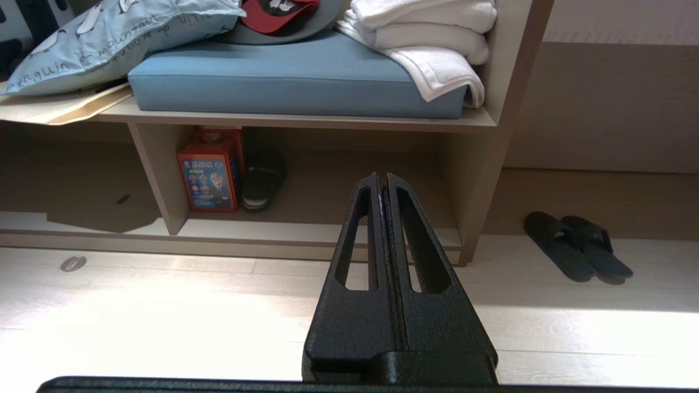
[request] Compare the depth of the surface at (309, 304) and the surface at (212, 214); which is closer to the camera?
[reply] the surface at (309, 304)
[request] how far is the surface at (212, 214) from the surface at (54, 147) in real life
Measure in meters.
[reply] 0.802 meters
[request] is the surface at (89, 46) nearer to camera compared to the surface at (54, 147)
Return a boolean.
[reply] true
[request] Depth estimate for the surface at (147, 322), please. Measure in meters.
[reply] 0.830 meters
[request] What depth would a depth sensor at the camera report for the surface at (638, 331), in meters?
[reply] 0.836 meters
